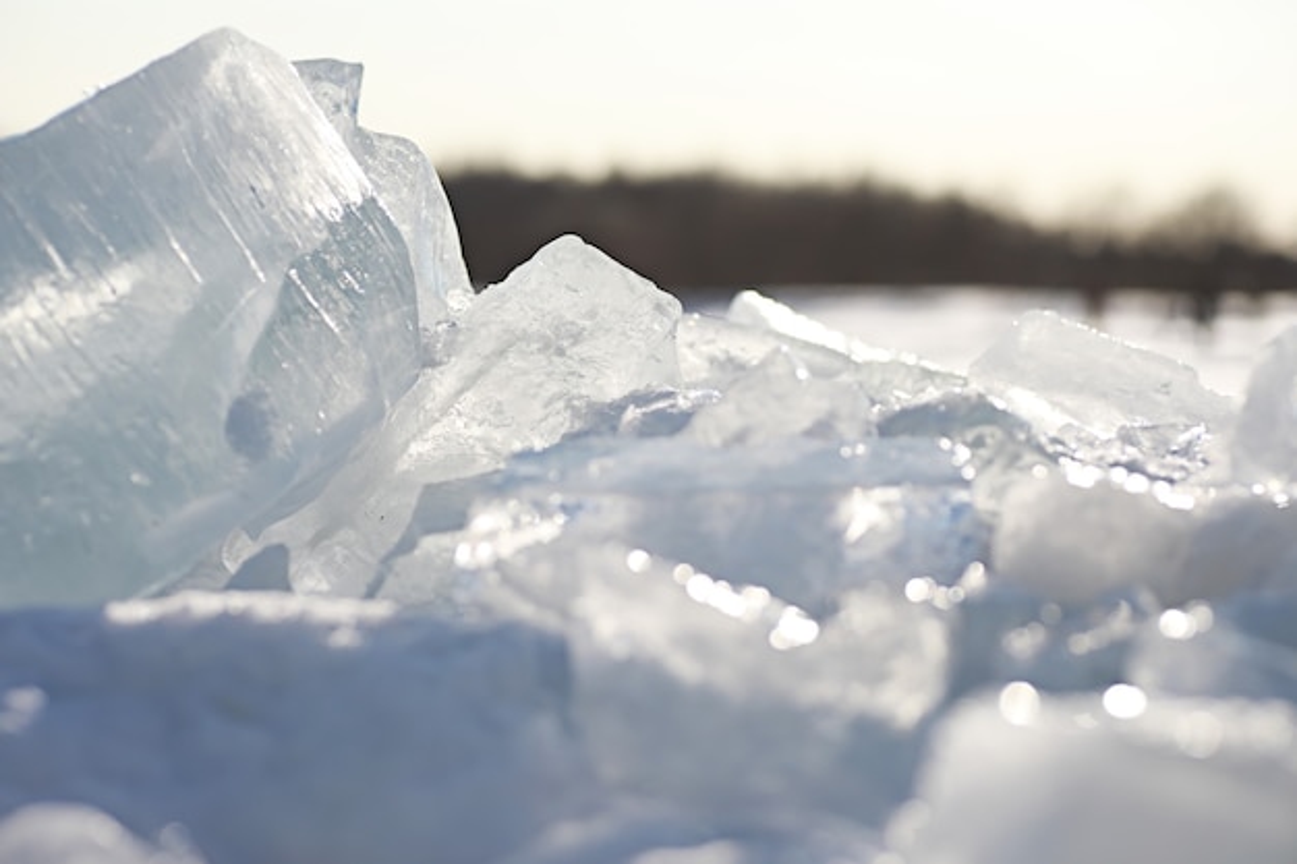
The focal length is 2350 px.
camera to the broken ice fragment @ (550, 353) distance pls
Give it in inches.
63.1 in from the camera.

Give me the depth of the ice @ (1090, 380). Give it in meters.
Its depth is about 1.760 m.

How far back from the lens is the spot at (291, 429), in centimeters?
Roughly 138.8 cm from the viewpoint.

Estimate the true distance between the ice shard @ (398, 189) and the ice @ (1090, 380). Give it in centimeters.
They're about 53.4 cm apart.

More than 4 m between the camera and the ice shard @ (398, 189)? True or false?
False

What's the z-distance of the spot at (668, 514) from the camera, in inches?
I'd estimate 48.0 in.

